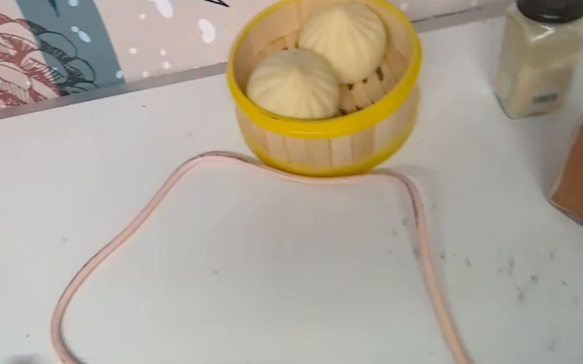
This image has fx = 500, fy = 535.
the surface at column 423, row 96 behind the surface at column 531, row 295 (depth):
0.102 m
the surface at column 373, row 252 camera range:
0.402 m
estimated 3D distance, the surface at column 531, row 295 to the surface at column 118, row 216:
0.320 m
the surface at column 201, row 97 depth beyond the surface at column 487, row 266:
0.122 m
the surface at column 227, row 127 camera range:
0.486 m
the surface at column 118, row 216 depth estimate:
0.440 m
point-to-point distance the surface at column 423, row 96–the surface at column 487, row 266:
0.155 m
